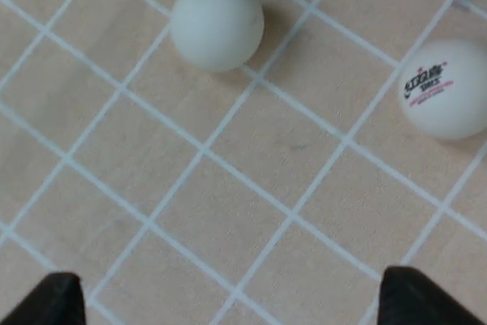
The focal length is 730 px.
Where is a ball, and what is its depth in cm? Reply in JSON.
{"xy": [454, 83], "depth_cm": 27.8}
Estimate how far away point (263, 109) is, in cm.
32.4
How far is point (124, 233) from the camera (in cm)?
31.8
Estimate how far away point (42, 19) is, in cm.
34.7
